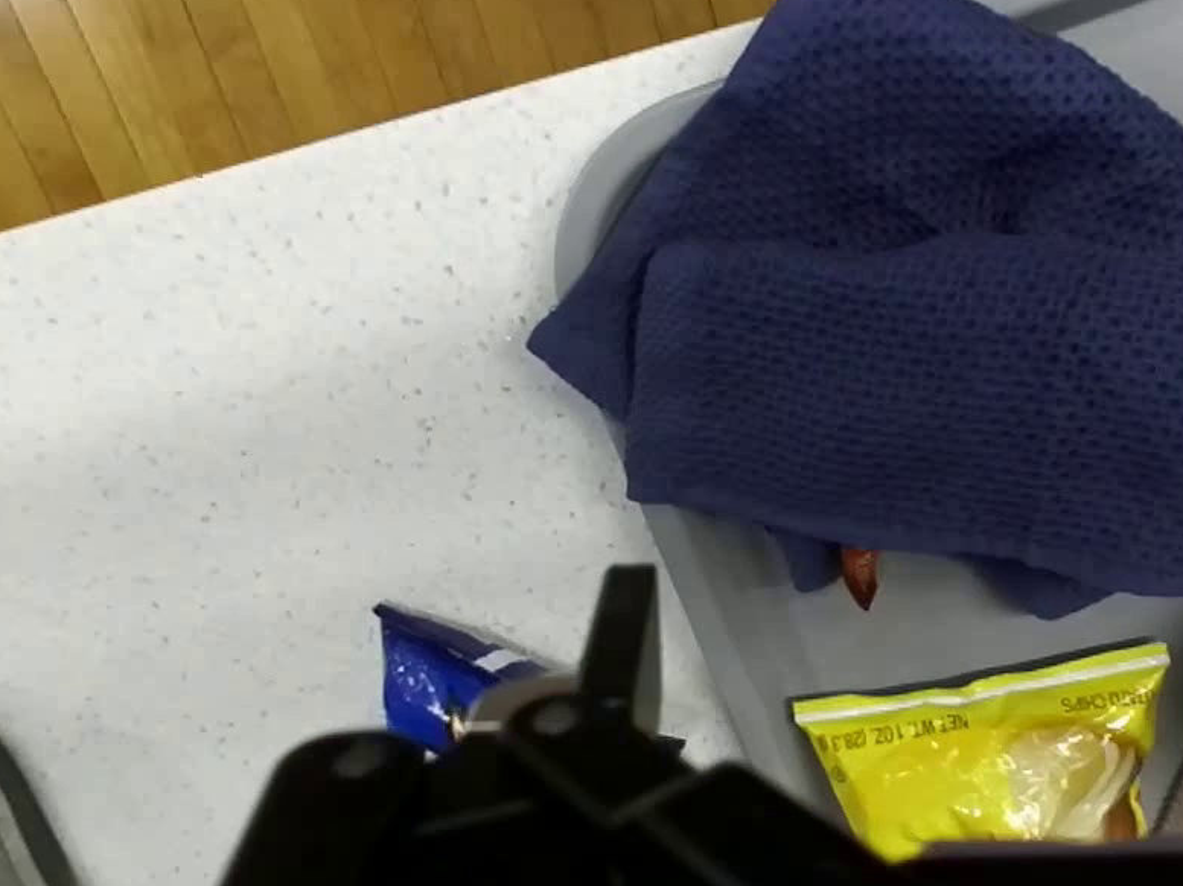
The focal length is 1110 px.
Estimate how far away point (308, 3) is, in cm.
115.2
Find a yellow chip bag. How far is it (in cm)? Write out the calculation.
Location: (1001, 752)
Edge pixels: (833, 789), (1151, 736)
Size in pixels = √((1151 - 833)² + (789 - 736)²) = 322 px
Real size ≈ 11.2 cm
Distance from the camera = focal length × real size / size in pixels = 1110 × 11.2 / 322 = 38.6 cm
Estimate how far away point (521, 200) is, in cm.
35.0
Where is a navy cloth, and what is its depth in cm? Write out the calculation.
Location: (940, 326)
Edge pixels: (802, 587), (1154, 106)
Size in pixels = √((1154 - 802)² + (587 - 106)²) = 596 px
Real size ≈ 17.7 cm
Distance from the camera = focal length × real size / size in pixels = 1110 × 17.7 / 596 = 33.0 cm
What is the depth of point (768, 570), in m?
0.394
